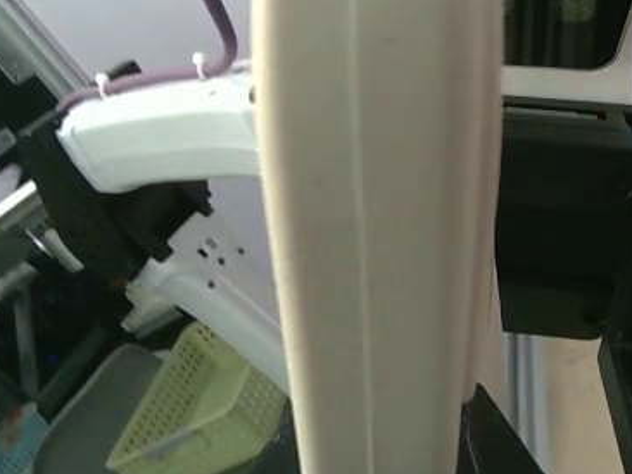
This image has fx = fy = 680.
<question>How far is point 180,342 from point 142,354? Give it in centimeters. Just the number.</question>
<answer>8.5</answer>
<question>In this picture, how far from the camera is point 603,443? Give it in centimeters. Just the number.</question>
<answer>53.4</answer>
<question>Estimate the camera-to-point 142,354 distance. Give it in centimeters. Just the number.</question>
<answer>115.0</answer>
